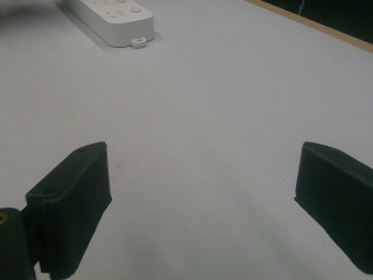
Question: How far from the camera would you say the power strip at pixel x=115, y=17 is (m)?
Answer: Roughly 0.313 m from the viewpoint.

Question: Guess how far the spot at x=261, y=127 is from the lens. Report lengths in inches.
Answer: 9.7 in or so.

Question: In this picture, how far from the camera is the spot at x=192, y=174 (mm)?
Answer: 198 mm from the camera.

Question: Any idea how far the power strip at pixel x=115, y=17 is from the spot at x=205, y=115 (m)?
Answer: Roughly 0.181 m in a straight line.

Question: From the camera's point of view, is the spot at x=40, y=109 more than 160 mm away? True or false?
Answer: True.

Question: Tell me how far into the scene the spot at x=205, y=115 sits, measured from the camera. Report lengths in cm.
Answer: About 24.9 cm.

